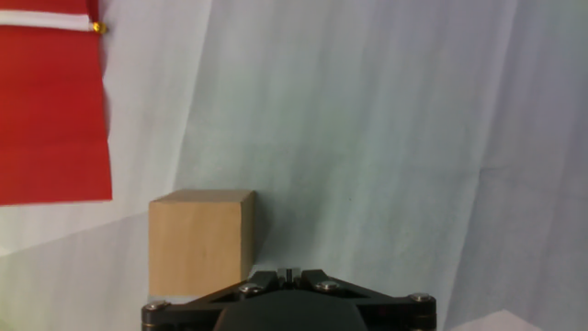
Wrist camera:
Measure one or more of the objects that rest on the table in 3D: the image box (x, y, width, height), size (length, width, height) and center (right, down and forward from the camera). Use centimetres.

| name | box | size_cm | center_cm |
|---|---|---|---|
| wooden cube | [149, 189, 105, 107] | [6.2, 6.1, 5.8] | [-5.9, 4.9, 29.0] |

